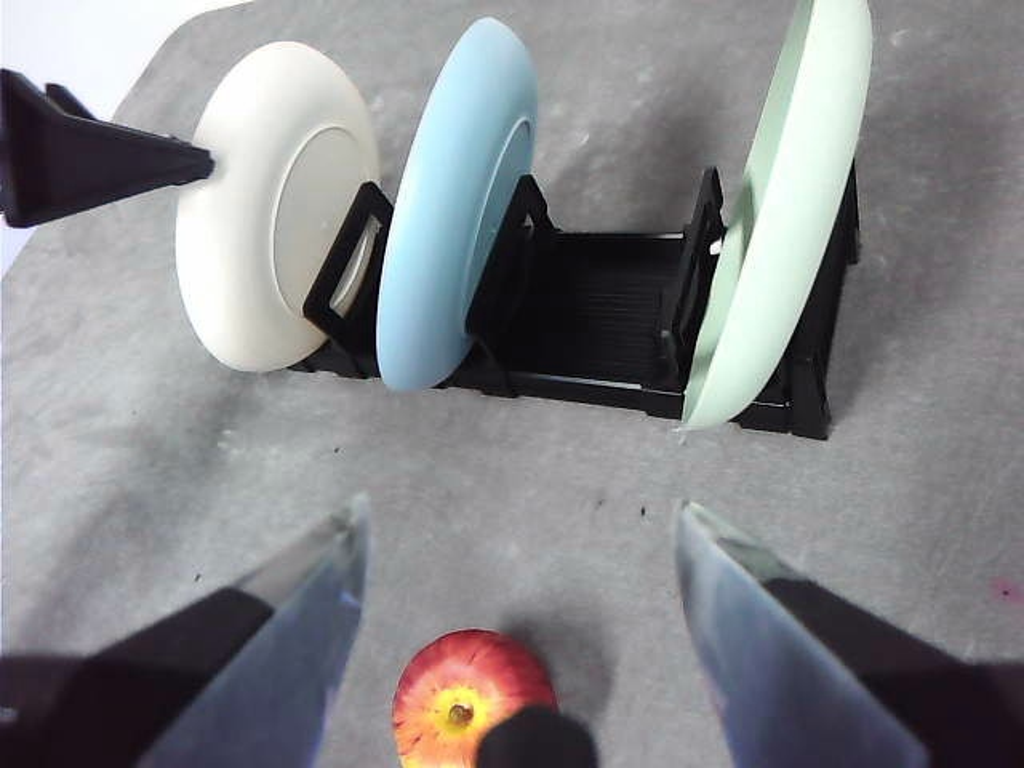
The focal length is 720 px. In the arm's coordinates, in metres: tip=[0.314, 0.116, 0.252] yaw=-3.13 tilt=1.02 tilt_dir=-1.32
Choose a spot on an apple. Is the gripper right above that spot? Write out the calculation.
Apple: at (471, 679)
Where the gripper would land: (714, 733)
Gap right in the picture ≈ -0.093 m
Gap up in the picture ≈ 0.018 m
Picture right, in the arm's axes = (cos(yaw), sin(yaw)) = (cos(-3.13), sin(-3.13)) = (-1.000, -0.012)
Picture up, in the arm's axes = (-sin(yaw), cos(yaw)) = (0.012, -1.000)
Move = gap right × picture right + gap up × picture up = -0.093 × (-1.000, -0.012) + 0.018 × (0.012, -1.000) = (0.093, -0.017) m
New position = tip + move = (0.314, 0.116) + (0.093, -0.017) = (0.407, 0.099) m
Distance to move = √(0.093² + (-0.017)²) = 0.095 m
Lined up (within 0.02 m)? 0.095 ≥ 0.02, so no
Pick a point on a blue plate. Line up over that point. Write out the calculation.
Blue plate: at (471, 152)
Where the gripper would land: (714, 733)
Gap right in the picture ≈ -0.048 m
Gap up in the picture ≈ 0.201 m
Picture right, in the arm's axes = (cos(yaw), sin(yaw)) = (cos(-3.13), sin(-3.13)) = (-1.000, -0.012)
Picture up, in the arm's axes = (-sin(yaw), cos(yaw)) = (0.012, -1.000)
Move = gap right × picture right + gap up × picture up = -0.048 × (-1.000, -0.012) + 0.201 × (0.012, -1.000) = (0.050, -0.200) m
New position = tip + move = (0.314, 0.116) + (0.050, -0.200) = (0.364, -0.084) m
Distance to move = √(0.050² + (-0.200)²) = 0.206 m
Lined up already (within 0.02 m)? 0.206 ≥ 0.02, so no
